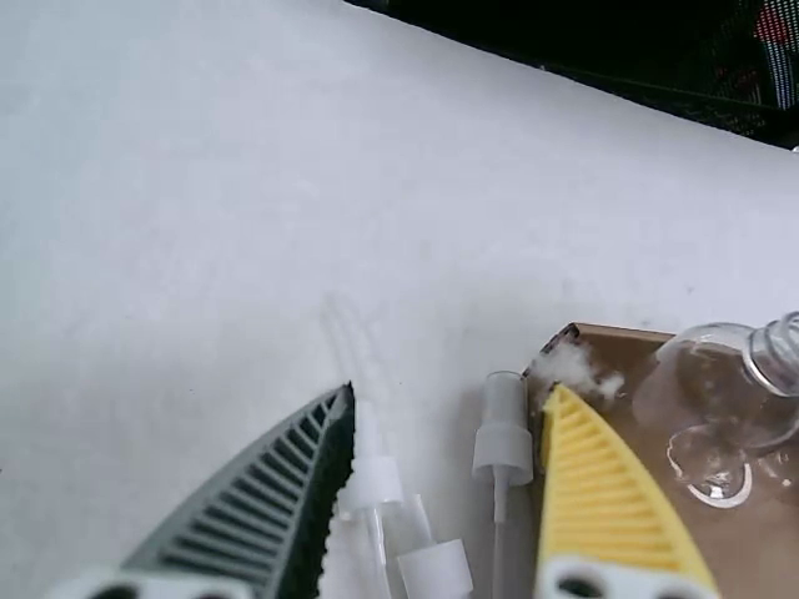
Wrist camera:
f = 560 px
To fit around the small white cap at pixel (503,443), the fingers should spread 0.016 m.
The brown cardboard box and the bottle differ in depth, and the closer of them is the bottle.
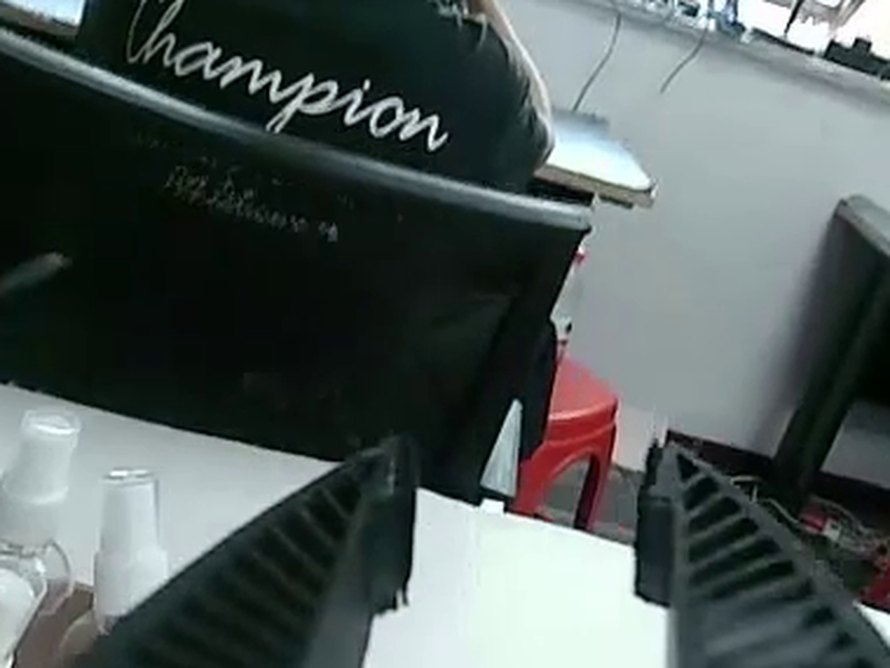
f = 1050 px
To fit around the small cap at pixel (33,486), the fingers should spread 0.018 m.
